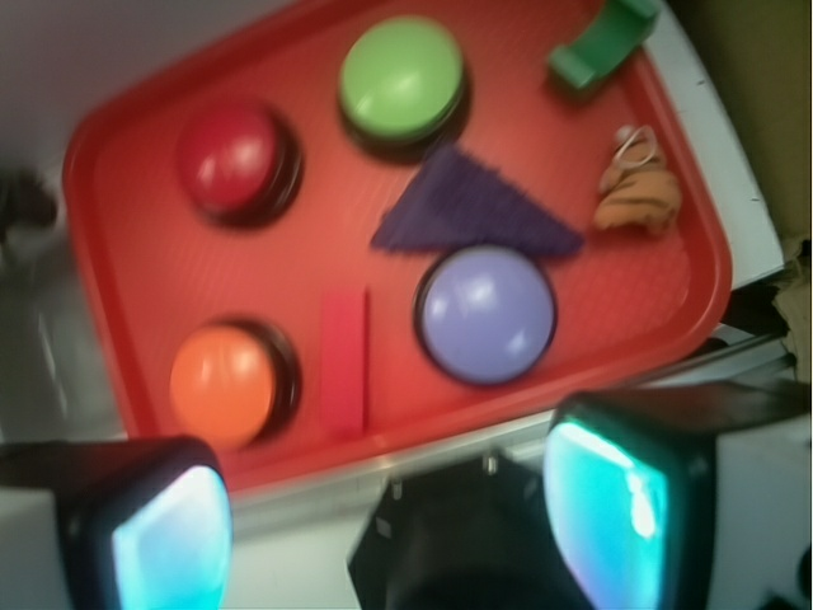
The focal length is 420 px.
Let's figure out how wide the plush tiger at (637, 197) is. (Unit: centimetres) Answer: 4.0cm
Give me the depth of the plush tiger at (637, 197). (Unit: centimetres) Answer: 21.3cm
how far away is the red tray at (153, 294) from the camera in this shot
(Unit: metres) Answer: 0.302m
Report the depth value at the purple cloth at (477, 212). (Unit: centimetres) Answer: 25.0cm
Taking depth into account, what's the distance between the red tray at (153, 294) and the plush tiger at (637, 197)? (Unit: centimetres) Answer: 31.9cm
